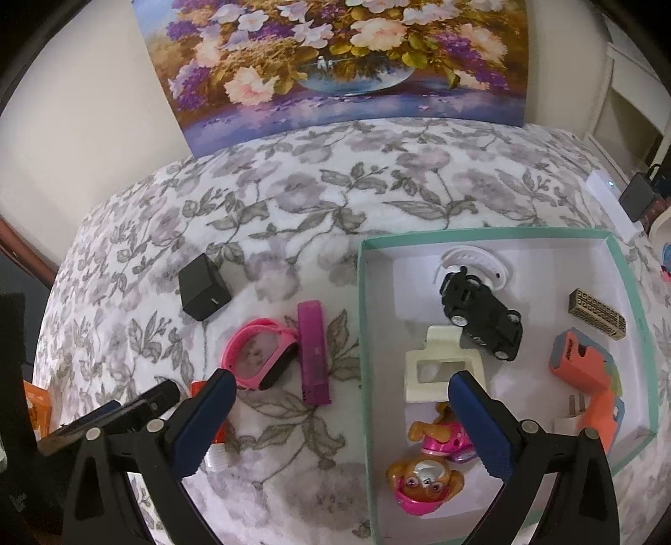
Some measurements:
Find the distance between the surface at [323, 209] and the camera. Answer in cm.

It's roughly 25.3cm from the lens.

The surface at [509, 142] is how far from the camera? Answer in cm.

Around 27.2cm.

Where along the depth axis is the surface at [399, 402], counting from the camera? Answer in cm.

Looks like 16.6cm.

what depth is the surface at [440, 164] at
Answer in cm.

Roughly 26.1cm.

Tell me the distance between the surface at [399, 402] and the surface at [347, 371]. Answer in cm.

Somewhere around 4.4cm.

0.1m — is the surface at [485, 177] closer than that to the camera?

no

